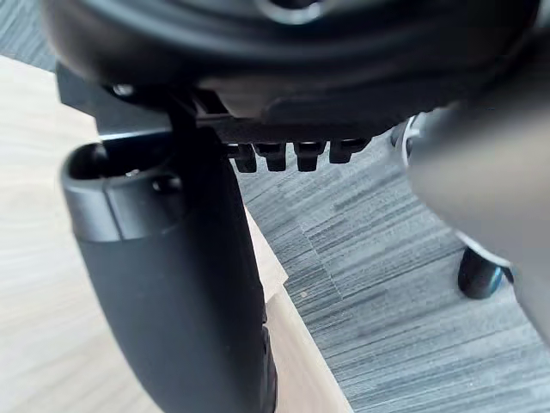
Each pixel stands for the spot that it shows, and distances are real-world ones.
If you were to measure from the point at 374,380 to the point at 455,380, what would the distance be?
0.547ft

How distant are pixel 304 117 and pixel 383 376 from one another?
2.301 ft

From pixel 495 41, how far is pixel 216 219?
0.063 m

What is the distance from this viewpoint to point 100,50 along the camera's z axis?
4.2 centimetres

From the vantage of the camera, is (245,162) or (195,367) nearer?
(195,367)

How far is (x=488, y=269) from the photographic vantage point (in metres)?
0.478

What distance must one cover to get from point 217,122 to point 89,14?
33 millimetres

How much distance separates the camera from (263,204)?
2.111ft

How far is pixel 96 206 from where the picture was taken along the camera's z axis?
0.047m

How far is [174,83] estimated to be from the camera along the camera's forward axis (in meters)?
0.048

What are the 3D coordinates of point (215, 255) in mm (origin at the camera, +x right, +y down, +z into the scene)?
(-15, 11, 60)

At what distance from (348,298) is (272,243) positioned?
8.58 inches

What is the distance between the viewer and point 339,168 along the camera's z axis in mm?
574

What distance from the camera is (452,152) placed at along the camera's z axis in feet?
0.240

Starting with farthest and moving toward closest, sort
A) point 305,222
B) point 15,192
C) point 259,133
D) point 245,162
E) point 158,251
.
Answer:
point 305,222 → point 15,192 → point 245,162 → point 259,133 → point 158,251

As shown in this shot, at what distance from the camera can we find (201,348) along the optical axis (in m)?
0.061

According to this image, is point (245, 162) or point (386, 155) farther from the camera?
point (386, 155)

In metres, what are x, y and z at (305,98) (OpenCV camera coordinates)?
(0.005, -0.023, 0.054)

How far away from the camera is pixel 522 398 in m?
0.498

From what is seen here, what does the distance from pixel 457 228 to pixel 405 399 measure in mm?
681

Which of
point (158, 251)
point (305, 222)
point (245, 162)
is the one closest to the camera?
point (158, 251)

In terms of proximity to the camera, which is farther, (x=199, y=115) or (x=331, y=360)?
(x=331, y=360)

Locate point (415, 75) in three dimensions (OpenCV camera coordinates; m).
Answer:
(0.025, -0.025, 0.048)
